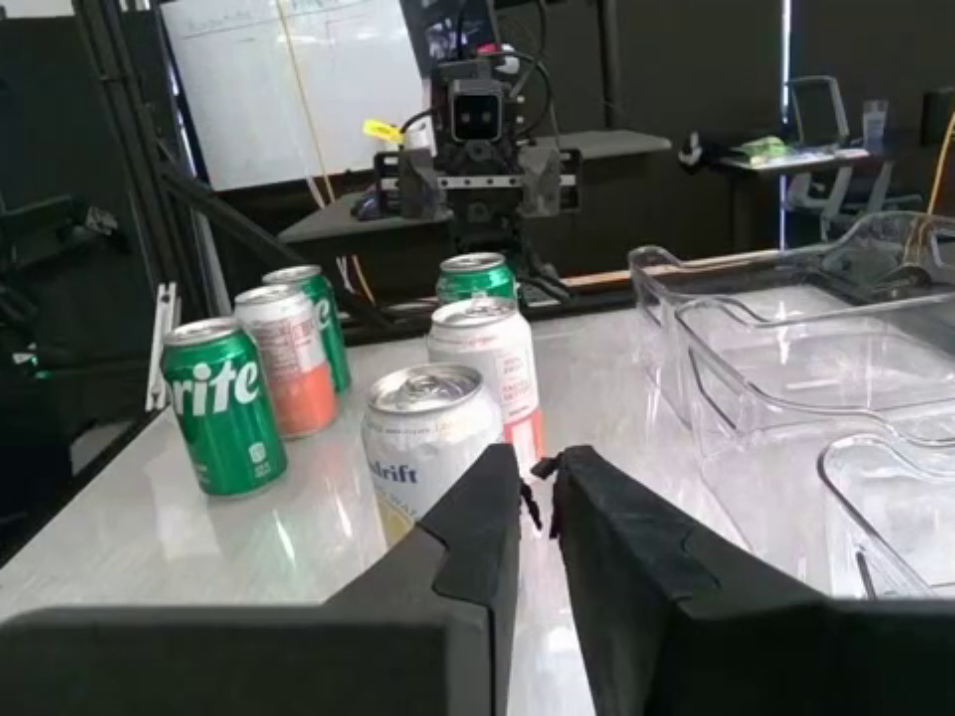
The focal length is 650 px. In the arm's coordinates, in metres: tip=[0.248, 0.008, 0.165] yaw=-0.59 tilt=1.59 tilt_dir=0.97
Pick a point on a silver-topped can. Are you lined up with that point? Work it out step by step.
Silver-topped can: pixel (432, 420)
Where the gripper would land if lowered vertically: below the picture
Offset right in the picture ≈ -0.039 m
Offset up in the picture ≈ 0.157 m
Picture right, in the arm's axes = (cos(yaw), sin(yaw)) = (cos(-0.59), sin(-0.59)) = (0.831, -0.556)
Picture up, in the arm's axes = (-sin(yaw), cos(yaw)) = (0.556, 0.831)
Move = offset right · picture right + offset up · picture up = -0.039 · (0.831, -0.556) + 0.157 · (0.556, 0.831) = (0.055, 0.152) m
New position = tip + move = (0.248, 0.008) + (0.055, 0.152) = (0.303, 0.160) m
Distance to move = √(0.055² + 0.152²) = 0.162 m
Lined up (within 0.02 m)? 0.162 ≥ 0.02, so no
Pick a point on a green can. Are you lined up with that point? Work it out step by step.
Green can: pixel (215, 384)
Where the gripper would land if lowered vertically: below the picture
Offset right in the picture ≈ -0.200 m
Offset up in the picture ≈ 0.308 m
Picture right, in the arm's axes = (cos(yaw), sin(yaw)) = (cos(-0.59), sin(-0.59)) = (0.831, -0.556)
Picture up, in the arm's axes = (-sin(yaw), cos(yaw)) = (0.556, 0.831)
Move = offset right · picture right + offset up · picture up = -0.200 · (0.831, -0.556) + 0.308 · (0.556, 0.831) = (0.005, 0.367) m
New position = tip + move = (0.248, 0.008) + (0.005, 0.367) = (0.253, 0.375) m
Distance to move = √(0.005² + 0.367²) = 0.367 m
Lined up (within 0.02 m)? 0.367 ≥ 0.02, so no
